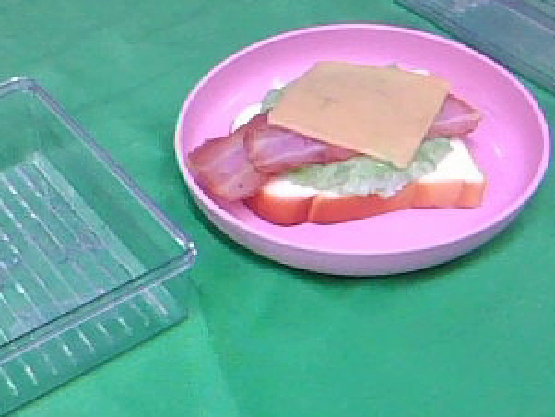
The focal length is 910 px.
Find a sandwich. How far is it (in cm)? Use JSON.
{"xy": [356, 141], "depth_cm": 50.7}
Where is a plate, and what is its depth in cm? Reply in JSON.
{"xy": [413, 238], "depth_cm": 50.0}
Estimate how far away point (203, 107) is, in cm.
55.7
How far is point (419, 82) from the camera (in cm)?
54.5
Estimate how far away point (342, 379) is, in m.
0.45
